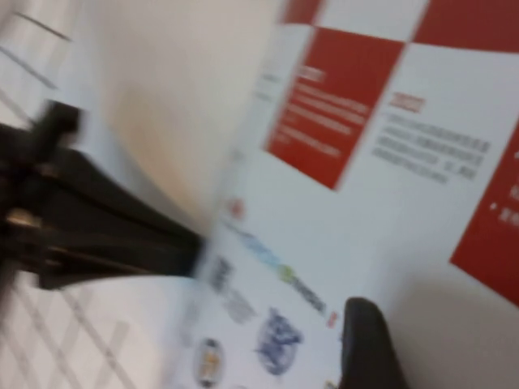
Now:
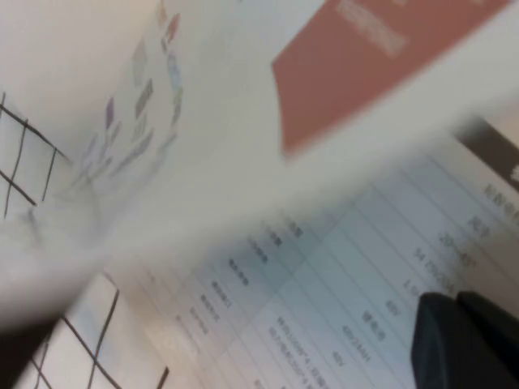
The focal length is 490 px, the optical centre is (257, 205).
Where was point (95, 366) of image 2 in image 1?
out of view
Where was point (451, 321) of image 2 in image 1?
on the gripper
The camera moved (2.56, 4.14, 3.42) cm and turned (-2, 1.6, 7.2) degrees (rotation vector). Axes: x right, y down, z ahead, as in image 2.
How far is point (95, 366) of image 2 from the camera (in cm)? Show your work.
In image 1: out of view, so can't triangulate
Depth ≈ 24.5 cm
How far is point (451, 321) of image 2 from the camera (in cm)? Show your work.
In image 1: it moves with the camera, so can't triangulate
Depth ≈ 10.2 cm
